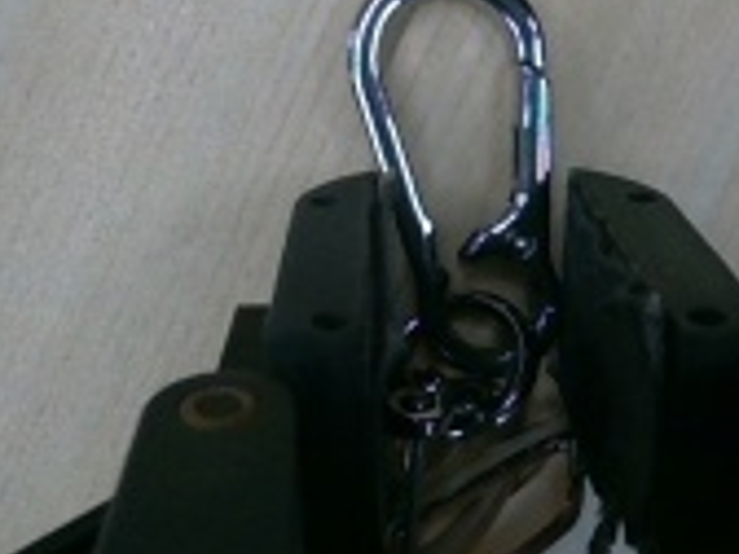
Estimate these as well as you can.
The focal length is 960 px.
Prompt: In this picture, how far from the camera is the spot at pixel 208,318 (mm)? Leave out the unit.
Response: 115

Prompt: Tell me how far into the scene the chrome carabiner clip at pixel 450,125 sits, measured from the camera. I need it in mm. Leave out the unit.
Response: 107

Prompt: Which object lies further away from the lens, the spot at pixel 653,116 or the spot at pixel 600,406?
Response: spot at pixel 653,116

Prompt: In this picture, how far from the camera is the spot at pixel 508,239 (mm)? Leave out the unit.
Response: 95

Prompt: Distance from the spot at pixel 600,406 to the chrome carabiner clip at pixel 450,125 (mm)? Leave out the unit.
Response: 39

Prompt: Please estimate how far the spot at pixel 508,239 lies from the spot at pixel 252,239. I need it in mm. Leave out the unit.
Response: 33

